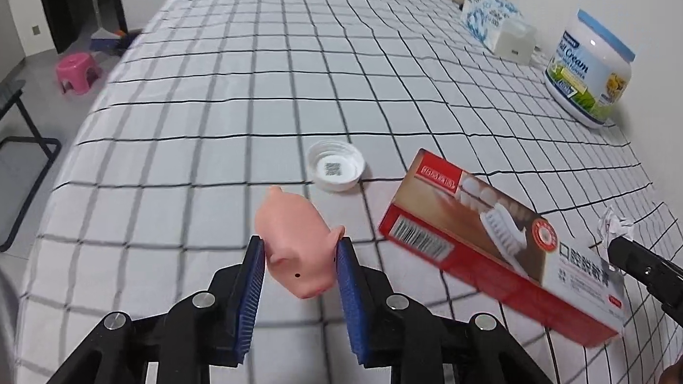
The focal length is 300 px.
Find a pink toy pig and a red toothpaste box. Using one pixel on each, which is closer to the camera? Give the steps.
Pink toy pig: at (296, 251), depth ≈ 11.0 cm
Red toothpaste box: at (504, 248), depth ≈ 13.2 cm
Compare the depths: 11.0 < 13.2
Closer to the camera: pink toy pig
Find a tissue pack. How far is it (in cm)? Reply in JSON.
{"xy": [494, 23], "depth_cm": 37.0}
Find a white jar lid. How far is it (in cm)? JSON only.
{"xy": [335, 166], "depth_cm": 21.0}
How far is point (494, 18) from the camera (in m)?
0.368
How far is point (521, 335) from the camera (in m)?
0.129
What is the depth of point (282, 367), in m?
0.123
